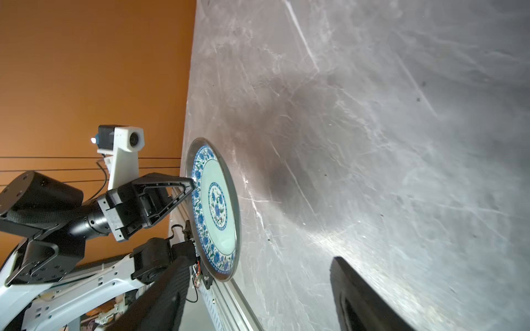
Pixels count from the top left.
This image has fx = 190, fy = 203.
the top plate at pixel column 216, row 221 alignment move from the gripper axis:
54 mm left, then 74 mm down
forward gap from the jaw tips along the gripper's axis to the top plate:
110 mm
